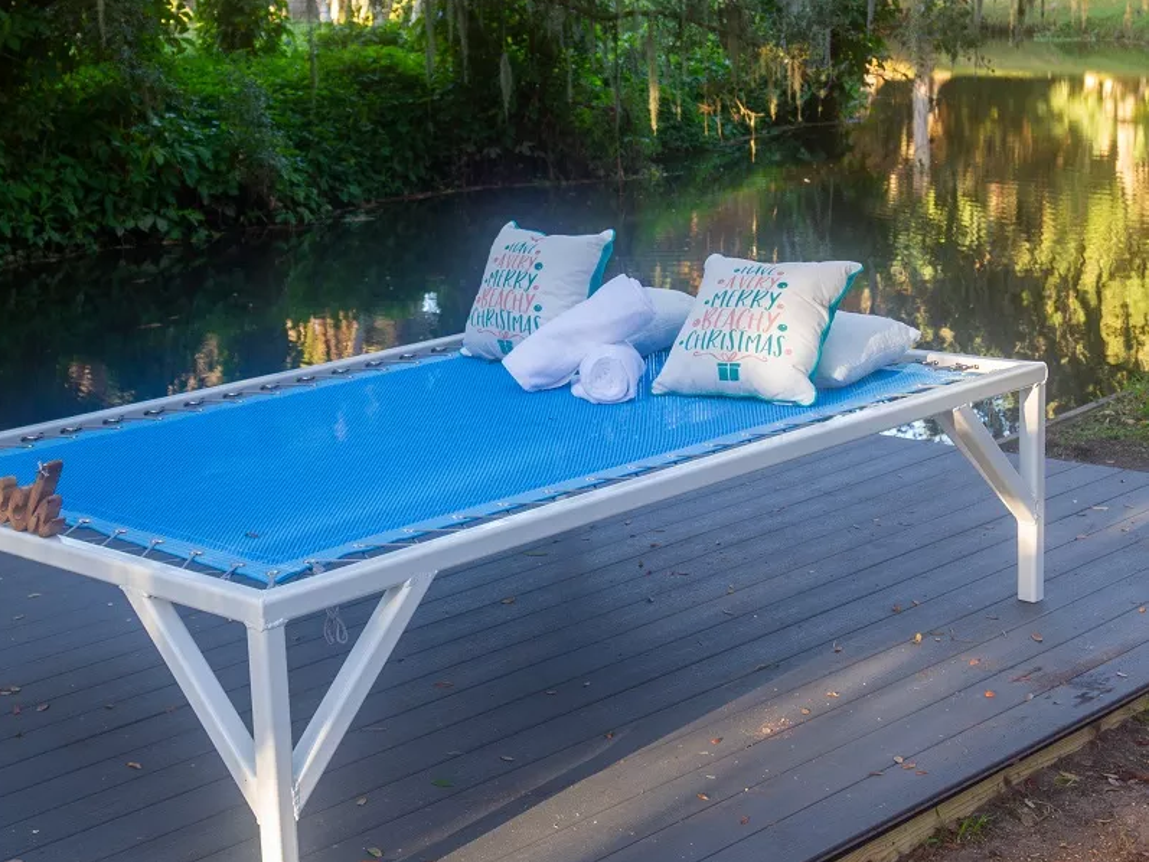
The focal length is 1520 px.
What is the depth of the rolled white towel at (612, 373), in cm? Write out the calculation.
Opposite edges: (576, 373), (643, 373)
True span ≈ 15.8 cm
Apparent span = 643 - 576 = 67 px
Depth = focal length · true span / apparent span = 1520 · 15.8 / 67 = 358.4 cm
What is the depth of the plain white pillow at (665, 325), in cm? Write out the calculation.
Opposite edges: (665, 288), (645, 356)
True span ≈ 18.6 cm
Apparent span = √((665 - 645)² + (356 - 288)²) = 71 px
Depth = focal length · true span / apparent span = 1520 · 18.6 / 71 = 398.2 cm
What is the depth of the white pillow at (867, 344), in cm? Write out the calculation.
Opposite edges: (822, 346), (915, 346)
True span ≈ 21.5 cm
Apparent span = 915 - 822 = 93 px
Depth = focal length · true span / apparent span = 1520 · 21.5 / 93 = 351.4 cm
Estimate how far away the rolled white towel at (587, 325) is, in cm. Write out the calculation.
Opposite edges: (516, 382), (645, 290)
True span ≈ 38.9 cm
Apparent span = √((645 - 516)² + (382 - 290)²) = 158 px
Depth = focal length · true span / apparent span = 1520 · 38.9 / 158 = 374.2 cm
